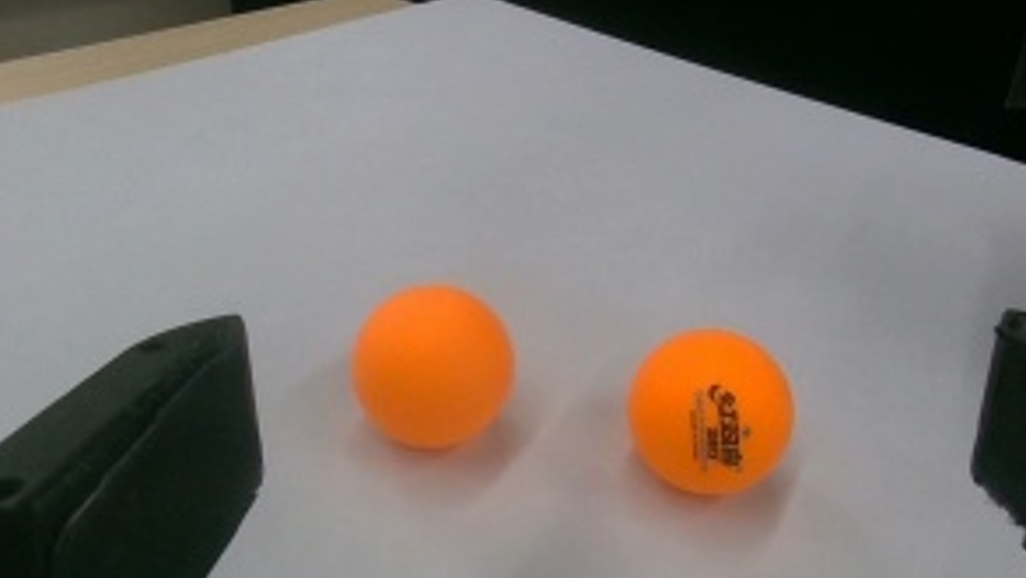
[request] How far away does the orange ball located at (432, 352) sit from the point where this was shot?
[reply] 6.9in
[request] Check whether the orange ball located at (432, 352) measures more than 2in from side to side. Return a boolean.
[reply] False
